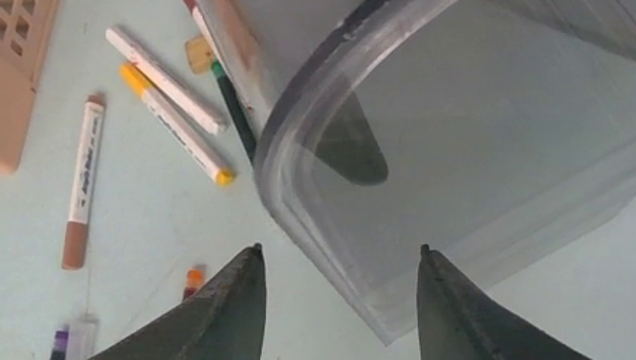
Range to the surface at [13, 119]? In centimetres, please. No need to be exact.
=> 44 centimetres
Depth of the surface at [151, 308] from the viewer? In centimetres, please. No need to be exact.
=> 40 centimetres
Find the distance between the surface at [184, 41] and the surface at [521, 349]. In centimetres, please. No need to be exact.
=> 41 centimetres
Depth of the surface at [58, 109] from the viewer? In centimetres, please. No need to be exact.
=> 46 centimetres
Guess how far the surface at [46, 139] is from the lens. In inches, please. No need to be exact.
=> 18 inches
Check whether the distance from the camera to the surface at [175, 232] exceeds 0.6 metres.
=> nope
